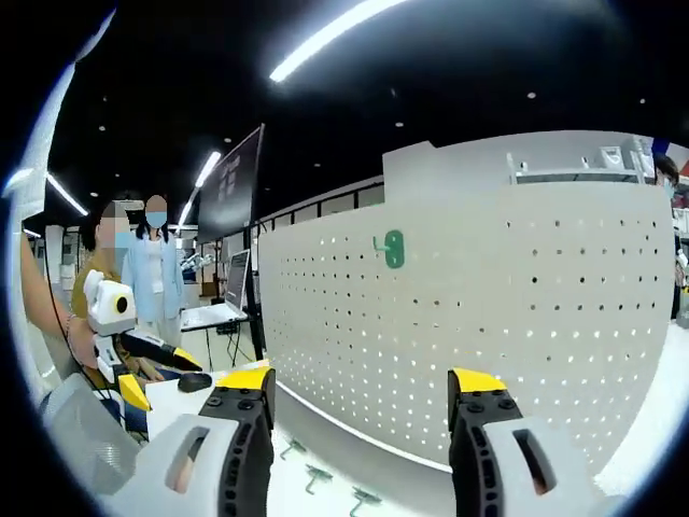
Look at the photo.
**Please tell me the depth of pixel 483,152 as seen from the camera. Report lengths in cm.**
About 222.4 cm.

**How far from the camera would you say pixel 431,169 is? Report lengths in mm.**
I'd estimate 2577 mm.

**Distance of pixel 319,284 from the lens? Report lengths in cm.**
About 35.8 cm.

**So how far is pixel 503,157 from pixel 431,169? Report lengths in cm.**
95.1 cm or so.

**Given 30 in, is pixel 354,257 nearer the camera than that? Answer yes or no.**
yes

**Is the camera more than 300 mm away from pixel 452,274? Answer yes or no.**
no

